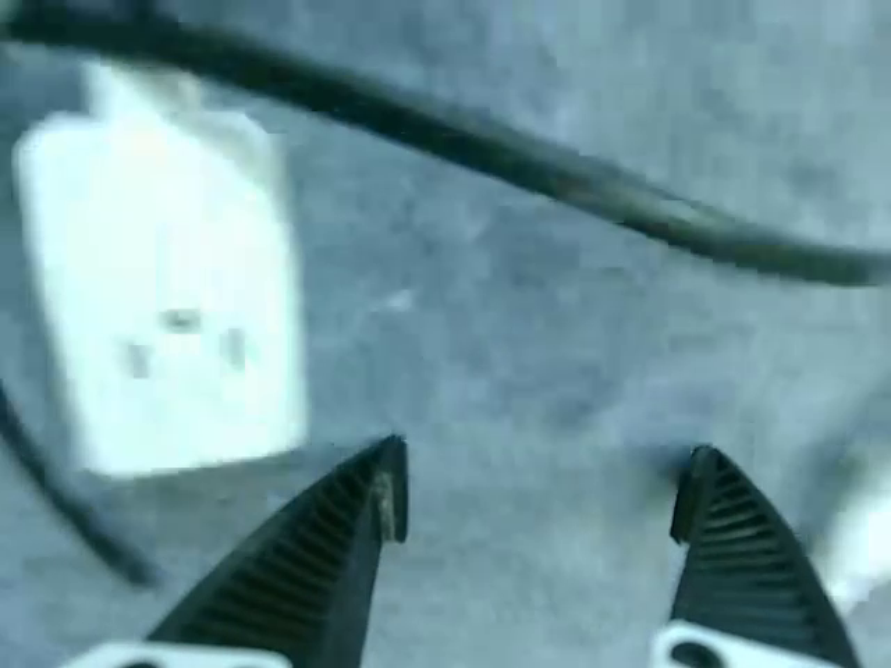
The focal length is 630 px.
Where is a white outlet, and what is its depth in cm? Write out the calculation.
Position in the image: (166, 285)
Opposite edges: (131, 68), (197, 467)
Span in pixels = sqrt((197 - 131)**2 + (467 - 68)**2) = 404 px
Actual span ~ 6.8 cm
Distance from the camera = focal length * actual span / span in pixels = 630 * 6.8 / 404 = 10.6 cm
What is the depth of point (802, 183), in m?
0.11
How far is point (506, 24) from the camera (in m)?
0.10
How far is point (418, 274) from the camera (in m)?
0.11
